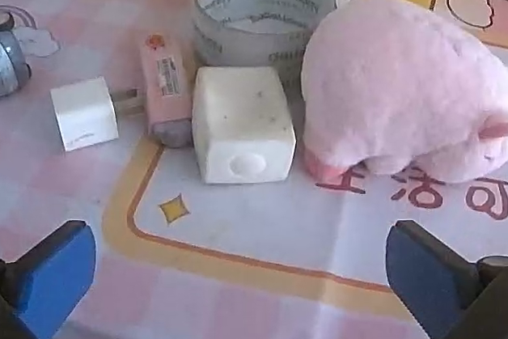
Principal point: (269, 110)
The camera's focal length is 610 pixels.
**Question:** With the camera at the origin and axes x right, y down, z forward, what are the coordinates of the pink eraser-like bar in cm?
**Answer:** (-3.6, -0.4, 30.9)

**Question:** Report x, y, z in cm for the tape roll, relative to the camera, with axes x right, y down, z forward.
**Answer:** (1.6, -4.8, 37.3)

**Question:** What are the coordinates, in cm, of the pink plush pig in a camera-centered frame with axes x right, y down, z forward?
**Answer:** (7.1, 0.0, 24.5)

